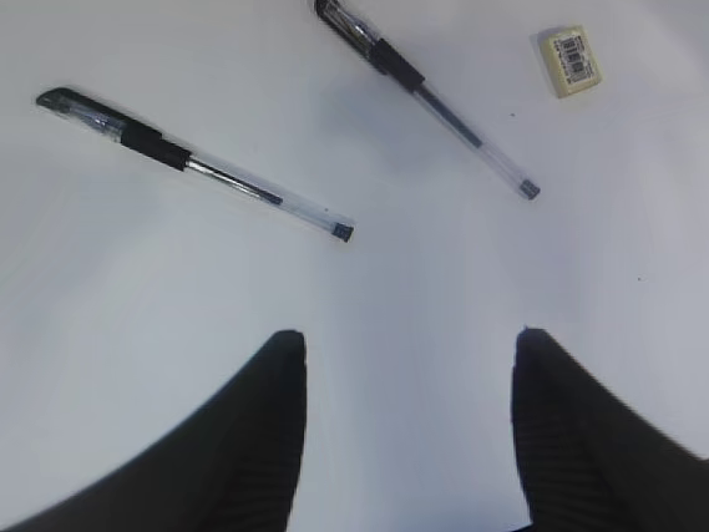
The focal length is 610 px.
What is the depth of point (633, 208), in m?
0.335
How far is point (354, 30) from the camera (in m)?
0.302
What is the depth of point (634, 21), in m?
0.342
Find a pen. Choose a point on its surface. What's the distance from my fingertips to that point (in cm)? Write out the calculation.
Where the fingertips would meet: at (411, 374), depth ≈ 12.0 cm
Pen: at (70, 105), depth ≈ 27.6 cm
Forward = object depth - fingertip depth = 27.6 - 12.0 = 15.6 cm
Right of the fingertips ≈ -14.9 cm
Down from the fingertips ≈ -8.0 cm
Distance = √(forward² + right² + down²) = √(15.6² + (-14.9)² + (-8.0)²) = 23.0 cm
